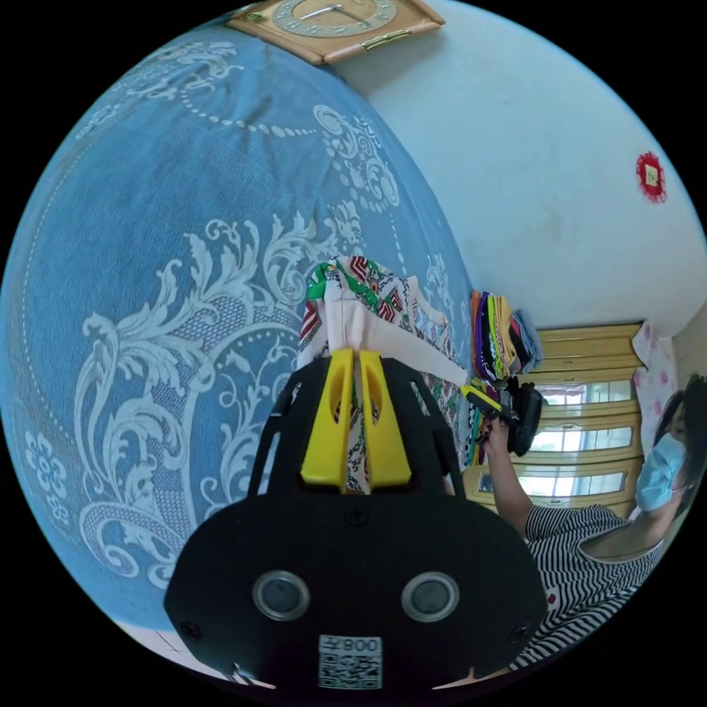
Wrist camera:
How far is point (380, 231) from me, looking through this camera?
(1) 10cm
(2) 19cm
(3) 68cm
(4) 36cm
4
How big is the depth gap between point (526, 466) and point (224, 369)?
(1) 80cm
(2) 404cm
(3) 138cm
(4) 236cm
3
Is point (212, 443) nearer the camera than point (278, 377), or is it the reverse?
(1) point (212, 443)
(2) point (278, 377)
1
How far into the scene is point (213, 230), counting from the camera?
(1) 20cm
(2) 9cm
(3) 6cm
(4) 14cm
4
